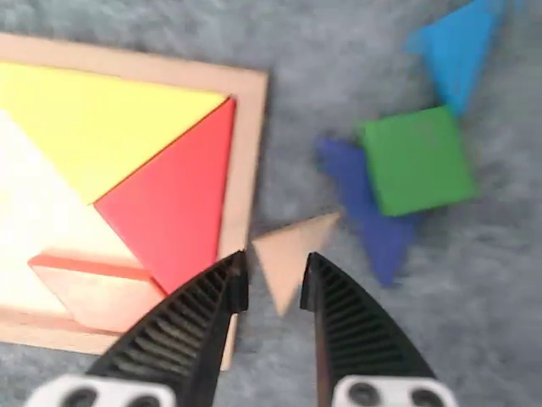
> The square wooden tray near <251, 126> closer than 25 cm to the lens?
yes
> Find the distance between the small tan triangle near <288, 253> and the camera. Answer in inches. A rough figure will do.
roughly 6 in
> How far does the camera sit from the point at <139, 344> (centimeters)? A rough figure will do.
roughly 9 cm
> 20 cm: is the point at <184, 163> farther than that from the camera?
no
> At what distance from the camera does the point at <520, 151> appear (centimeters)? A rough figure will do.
roughly 15 cm
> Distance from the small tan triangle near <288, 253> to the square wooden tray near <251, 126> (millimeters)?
roughly 55 mm
